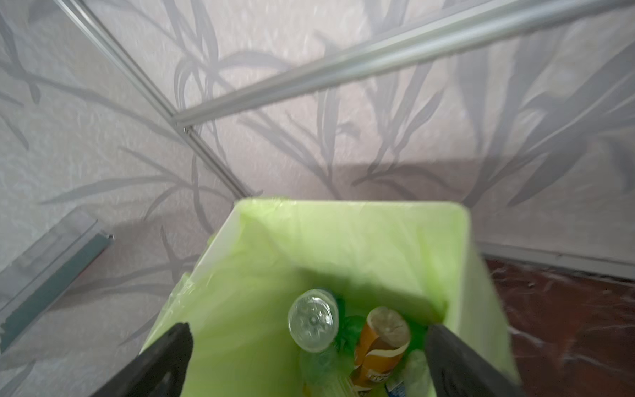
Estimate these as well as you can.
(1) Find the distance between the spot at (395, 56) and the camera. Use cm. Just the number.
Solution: 28.2
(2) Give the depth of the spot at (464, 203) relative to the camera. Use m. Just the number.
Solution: 0.451
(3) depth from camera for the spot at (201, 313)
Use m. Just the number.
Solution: 0.298
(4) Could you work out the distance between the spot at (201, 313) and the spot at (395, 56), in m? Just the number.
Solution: 0.376
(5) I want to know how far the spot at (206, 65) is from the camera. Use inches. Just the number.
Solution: 18.9
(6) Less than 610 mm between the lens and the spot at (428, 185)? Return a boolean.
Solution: true
